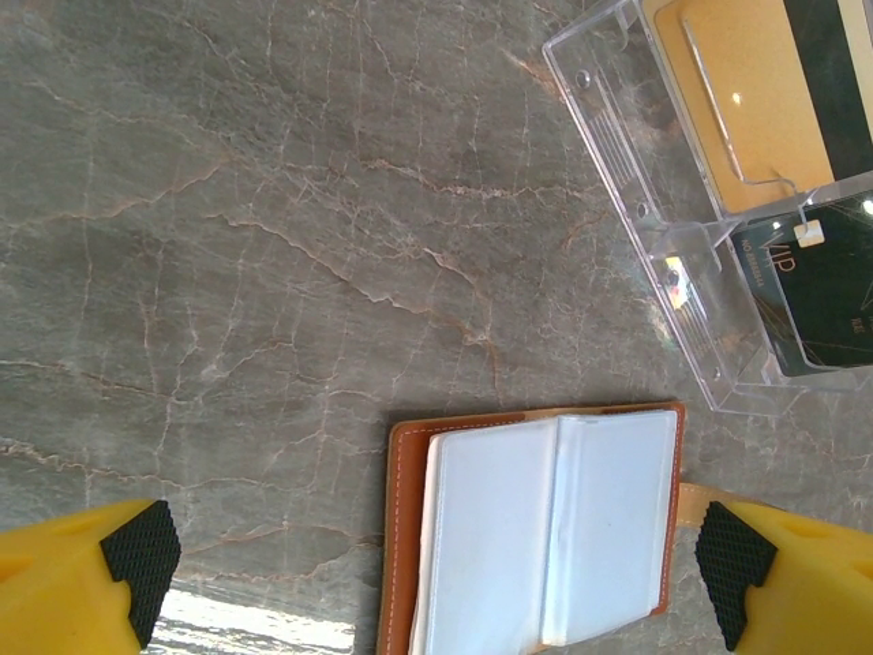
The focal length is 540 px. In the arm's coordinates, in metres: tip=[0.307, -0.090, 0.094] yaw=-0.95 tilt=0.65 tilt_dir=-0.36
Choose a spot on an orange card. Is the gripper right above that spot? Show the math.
Orange card: pixel (737, 109)
Going straight down, the gripper lands at: (291, 419)
Error right in the picture ≈ 0.153 m
Error up in the picture ≈ 0.101 m
Picture right, in the arm's axes = (cos(yaw), sin(yaw)) = (cos(-0.95), sin(-0.95)) = (0.582, -0.813)
Picture up, in the arm's axes = (-sin(yaw), cos(yaw)) = (0.813, 0.582)
Move = error right · picture right + error up · picture up = 0.153 · (0.582, -0.813) + 0.101 · (0.813, 0.582) = (0.171, -0.066) m
Target = tip + move = (0.307, -0.090) + (0.171, -0.066) = (0.478, -0.156) m
Distance to move = √(0.171² + (-0.066)²) = 0.183 m
Lined up (within 0.02 m)? 0.183 ≥ 0.02, so no
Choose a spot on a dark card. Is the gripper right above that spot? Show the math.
Dark card: pixel (820, 288)
Going straight down, the gripper lands at: (291, 419)
Error right in the picture ≈ 0.212 m
Error up in the picture ≈ 0.034 m
Picture right, in the arm's axes = (cos(yaw), sin(yaw)) = (cos(-0.95), sin(-0.95)) = (0.582, -0.813)
Picture up, in the arm's axes = (-sin(yaw), cos(yaw)) = (0.813, 0.582)
Move = error right · picture right + error up · picture up = 0.212 · (0.582, -0.813) + 0.034 · (0.813, 0.582) = (0.151, -0.153) m
Target = tip + move = (0.307, -0.090) + (0.151, -0.153) = (0.458, -0.243) m
Distance to move = √(0.151² + (-0.153)²) = 0.215 m
Lined up (within 0.02 m)? 0.215 ≥ 0.02, so no
